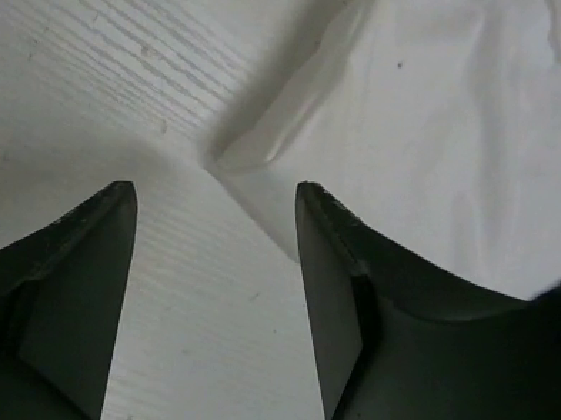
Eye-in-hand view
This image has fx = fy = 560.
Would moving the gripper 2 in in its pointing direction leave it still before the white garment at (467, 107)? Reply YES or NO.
YES

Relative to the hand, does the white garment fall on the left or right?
right

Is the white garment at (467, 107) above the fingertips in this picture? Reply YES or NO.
YES

